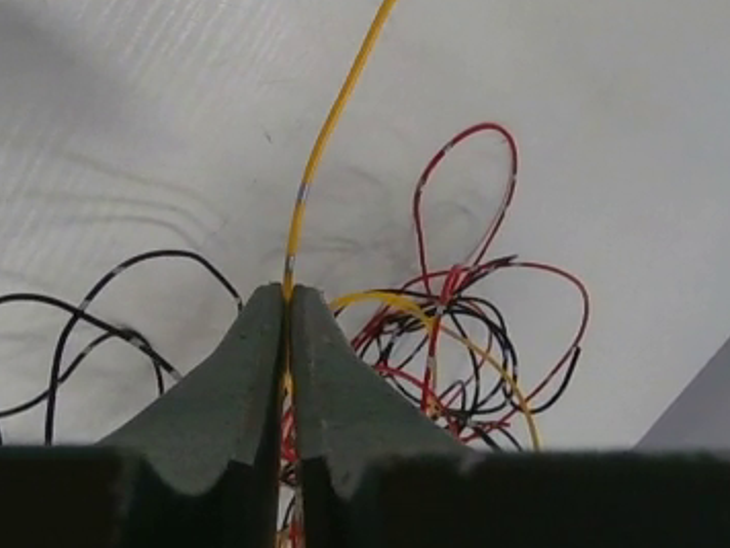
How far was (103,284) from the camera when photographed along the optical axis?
0.199m

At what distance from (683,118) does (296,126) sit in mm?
212

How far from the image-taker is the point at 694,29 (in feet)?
1.024

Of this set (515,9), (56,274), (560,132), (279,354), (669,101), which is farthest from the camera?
(669,101)

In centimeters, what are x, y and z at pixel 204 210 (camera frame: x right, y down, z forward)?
(-4.3, -1.6, 20.6)

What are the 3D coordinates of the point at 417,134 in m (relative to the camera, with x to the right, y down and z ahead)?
(0.014, -0.042, 0.243)

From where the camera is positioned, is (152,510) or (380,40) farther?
(380,40)

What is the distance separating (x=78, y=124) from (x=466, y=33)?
116 mm

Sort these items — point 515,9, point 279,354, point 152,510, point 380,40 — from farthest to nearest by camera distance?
point 515,9 > point 380,40 > point 279,354 > point 152,510

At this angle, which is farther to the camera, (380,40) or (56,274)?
(380,40)

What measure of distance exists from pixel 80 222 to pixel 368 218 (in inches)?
3.81

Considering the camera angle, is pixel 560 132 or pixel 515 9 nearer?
pixel 515 9

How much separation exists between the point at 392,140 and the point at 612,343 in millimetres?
273

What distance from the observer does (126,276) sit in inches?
7.93

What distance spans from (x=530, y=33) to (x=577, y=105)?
51 mm

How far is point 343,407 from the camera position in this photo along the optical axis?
0.089 m

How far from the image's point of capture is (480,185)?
28.3 cm

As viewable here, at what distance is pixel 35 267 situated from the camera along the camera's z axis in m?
0.182

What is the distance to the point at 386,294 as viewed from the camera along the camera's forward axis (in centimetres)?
28.1

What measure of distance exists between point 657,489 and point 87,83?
155mm

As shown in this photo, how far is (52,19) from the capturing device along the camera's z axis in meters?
0.149

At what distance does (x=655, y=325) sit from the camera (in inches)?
19.59

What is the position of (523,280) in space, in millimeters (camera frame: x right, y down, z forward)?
(64, 3, 347)
